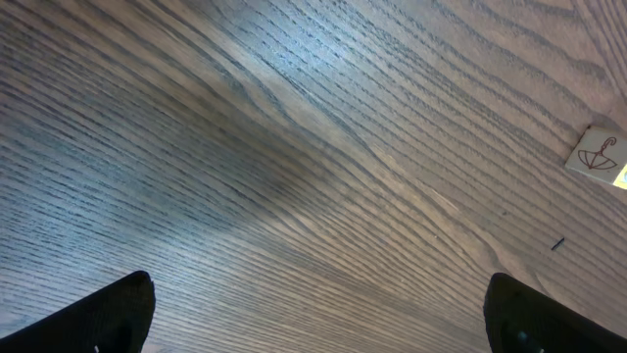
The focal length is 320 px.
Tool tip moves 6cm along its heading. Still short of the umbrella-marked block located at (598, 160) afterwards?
Yes
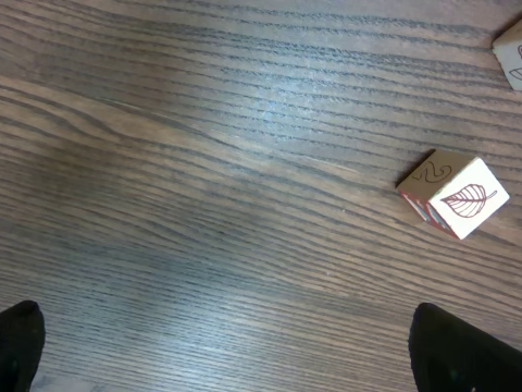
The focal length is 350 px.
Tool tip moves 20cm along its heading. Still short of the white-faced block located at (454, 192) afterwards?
No
